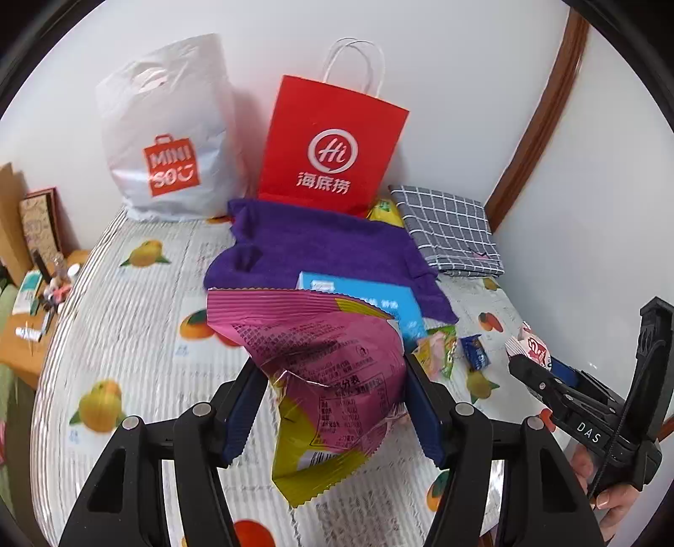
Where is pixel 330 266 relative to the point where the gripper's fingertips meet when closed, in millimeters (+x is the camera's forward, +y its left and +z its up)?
(285, 3, 77)

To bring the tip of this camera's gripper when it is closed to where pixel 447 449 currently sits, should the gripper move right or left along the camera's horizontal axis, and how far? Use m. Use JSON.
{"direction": "right", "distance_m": 0.033}

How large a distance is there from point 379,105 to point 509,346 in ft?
1.315

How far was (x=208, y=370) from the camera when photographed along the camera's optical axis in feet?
0.796

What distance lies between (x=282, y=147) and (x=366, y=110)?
0.154 meters

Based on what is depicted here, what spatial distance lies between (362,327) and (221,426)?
0.208 feet

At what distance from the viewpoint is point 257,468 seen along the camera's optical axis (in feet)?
0.618

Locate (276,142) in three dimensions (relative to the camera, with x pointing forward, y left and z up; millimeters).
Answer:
(368, 91, 245)

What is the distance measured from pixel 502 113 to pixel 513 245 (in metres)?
0.404

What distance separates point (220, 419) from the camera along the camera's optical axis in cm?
6.7

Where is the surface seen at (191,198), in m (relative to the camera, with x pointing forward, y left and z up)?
(0.360, 0.230, 0.153)

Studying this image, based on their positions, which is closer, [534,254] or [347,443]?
[347,443]

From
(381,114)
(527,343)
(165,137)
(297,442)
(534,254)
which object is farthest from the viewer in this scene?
(534,254)

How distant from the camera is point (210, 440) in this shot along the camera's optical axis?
0.061m

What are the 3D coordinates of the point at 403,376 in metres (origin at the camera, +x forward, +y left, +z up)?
(0.099, -0.029, -0.034)

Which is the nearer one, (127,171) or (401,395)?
(401,395)

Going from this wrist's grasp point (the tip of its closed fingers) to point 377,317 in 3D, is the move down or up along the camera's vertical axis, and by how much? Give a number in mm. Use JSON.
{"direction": "up", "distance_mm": 24}

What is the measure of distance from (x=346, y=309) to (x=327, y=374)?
0.030 meters

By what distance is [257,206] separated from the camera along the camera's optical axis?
43.3cm

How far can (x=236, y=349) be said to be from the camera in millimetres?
271

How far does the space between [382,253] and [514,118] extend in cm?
58.8

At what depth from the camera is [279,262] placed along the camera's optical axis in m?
0.387

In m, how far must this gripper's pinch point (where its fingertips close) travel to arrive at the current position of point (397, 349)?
0.040

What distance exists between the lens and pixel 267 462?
0.195 m

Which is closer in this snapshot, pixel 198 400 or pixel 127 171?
pixel 198 400

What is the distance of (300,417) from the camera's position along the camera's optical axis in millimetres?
88

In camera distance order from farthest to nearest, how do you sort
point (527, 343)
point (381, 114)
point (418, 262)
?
point (418, 262) → point (381, 114) → point (527, 343)
